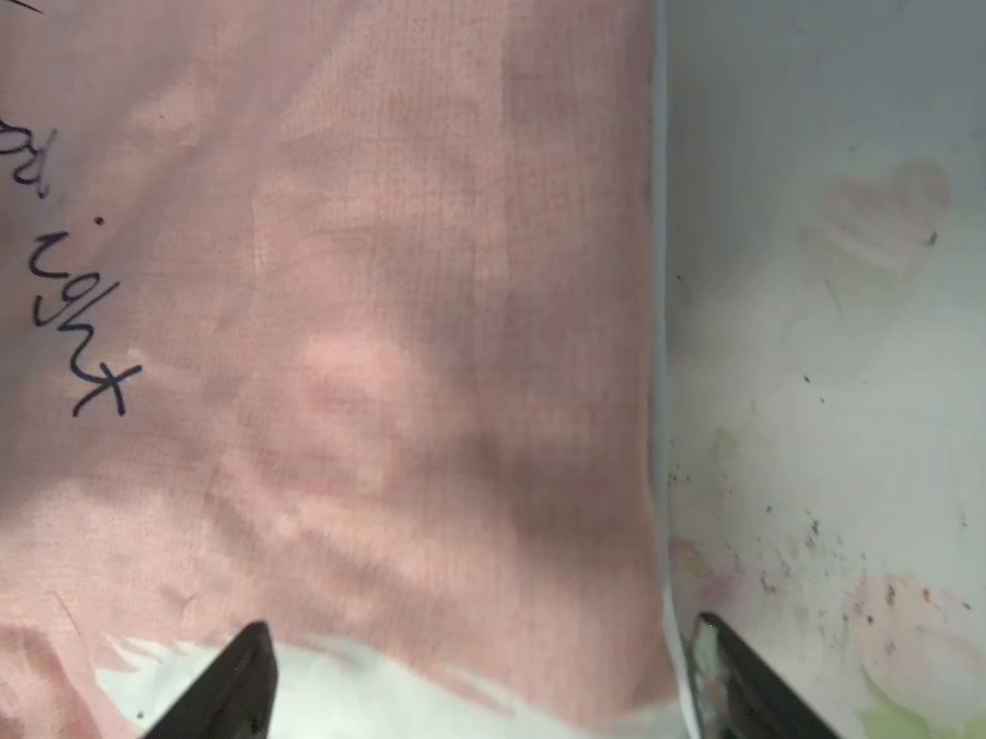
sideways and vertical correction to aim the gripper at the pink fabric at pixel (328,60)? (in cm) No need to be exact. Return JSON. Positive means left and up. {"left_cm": 4, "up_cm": 8}
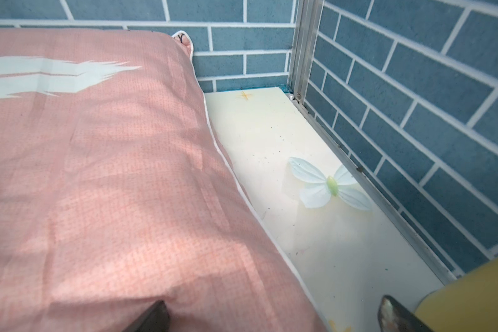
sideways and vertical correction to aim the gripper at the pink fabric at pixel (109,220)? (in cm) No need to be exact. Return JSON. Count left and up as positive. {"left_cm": 8, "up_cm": 2}
